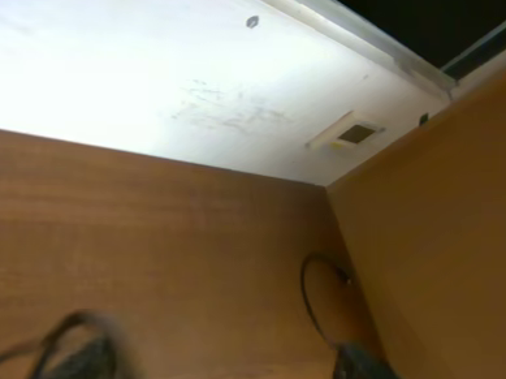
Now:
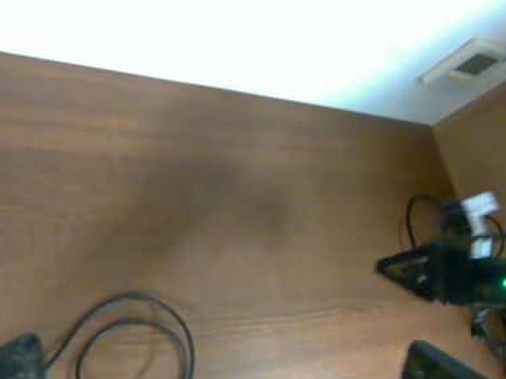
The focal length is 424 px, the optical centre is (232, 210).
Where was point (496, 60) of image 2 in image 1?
[373, 131]
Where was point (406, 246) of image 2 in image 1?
[301, 310]
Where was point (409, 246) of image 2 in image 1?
[304, 310]
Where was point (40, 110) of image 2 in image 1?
out of view
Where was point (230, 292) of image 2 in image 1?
hidden
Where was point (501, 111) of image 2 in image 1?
[382, 176]
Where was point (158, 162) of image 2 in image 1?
[31, 226]
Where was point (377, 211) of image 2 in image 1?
[271, 272]
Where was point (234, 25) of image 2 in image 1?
[118, 89]
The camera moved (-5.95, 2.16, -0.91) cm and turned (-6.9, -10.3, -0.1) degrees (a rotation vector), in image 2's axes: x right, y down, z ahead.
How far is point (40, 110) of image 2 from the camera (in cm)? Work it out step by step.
In image 1: out of view, so can't triangulate
Depth by eye ≈ 58.5 cm
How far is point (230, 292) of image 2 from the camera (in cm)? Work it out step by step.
In image 1: hidden, so can't triangulate
Depth by eye ≈ 62.7 cm
